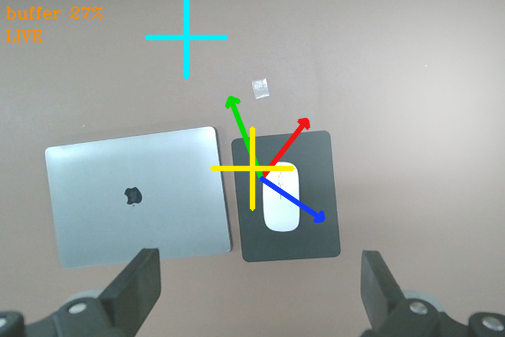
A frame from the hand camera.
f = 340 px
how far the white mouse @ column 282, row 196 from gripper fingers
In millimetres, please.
372
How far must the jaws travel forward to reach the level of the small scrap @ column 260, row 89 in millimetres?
400
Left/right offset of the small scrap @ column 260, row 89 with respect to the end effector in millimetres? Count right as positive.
-27
